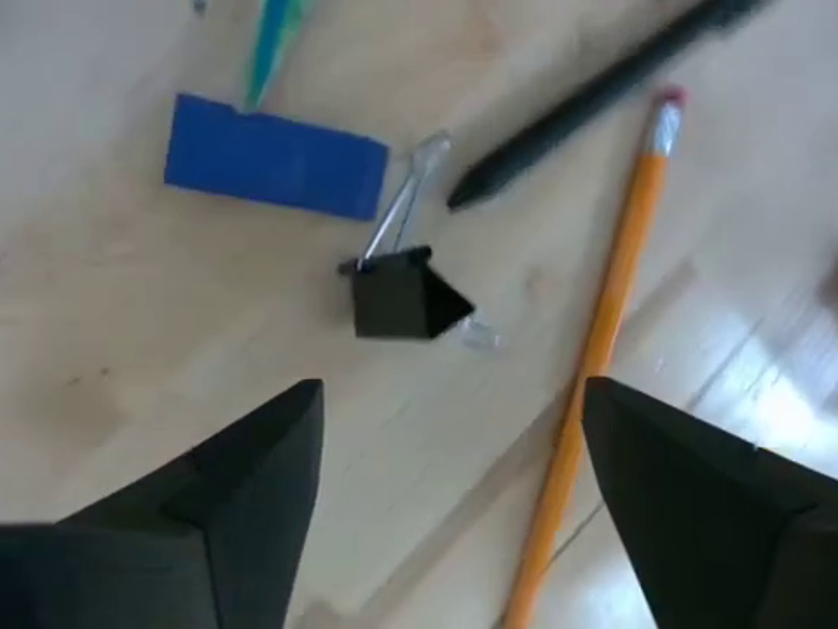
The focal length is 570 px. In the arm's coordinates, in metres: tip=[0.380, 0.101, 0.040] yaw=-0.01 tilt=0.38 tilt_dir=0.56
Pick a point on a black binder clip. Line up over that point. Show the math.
Black binder clip: pixel (402, 289)
Spot straight below the gripper: (393, 354)
Gap right in the picture ≈ -0.005 m
Gap up in the picture ≈ 0.020 m
Picture right, in the arm's axes = (cos(yaw), sin(yaw)) = (cos(-0.01), sin(-0.01)) = (1.000, -0.010)
Picture up, in the arm's axes = (-sin(yaw), cos(yaw)) = (0.010, 1.000)
Move = gap right × picture right + gap up × picture up = -0.005 × (1.000, -0.010) + 0.020 × (0.010, 1.000) = (-0.005, 0.020) m
Target = tip + move = (0.380, 0.101) + (-0.005, 0.020) = (0.375, 0.121) m
Distance to move = √((-0.005)² + 0.020²) = 0.021 m
Lined up before moving (within 0.02 m)? 0.021 ≥ 0.02, so no
